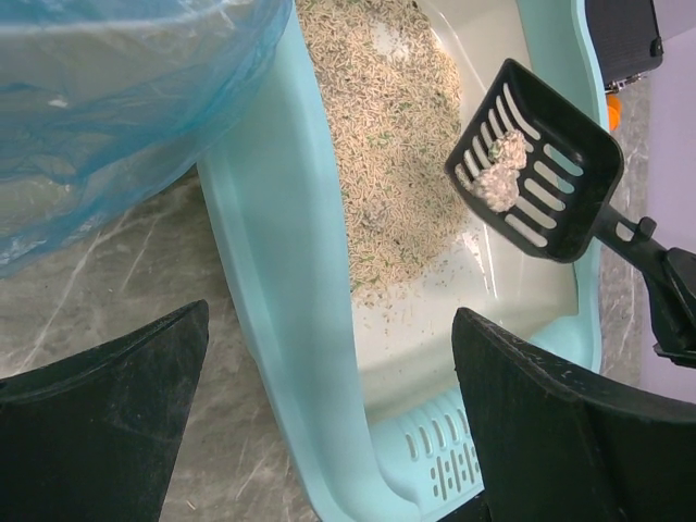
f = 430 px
Q1. Point (614, 337) — depth?
A1. 63.3 centimetres.

Q2. Tell me the distance between point (280, 46) and point (608, 309).
A2. 62.2 centimetres.

Q3. What is the Euclidean distance between point (129, 62) and point (255, 212)?
A3. 17.2 centimetres.

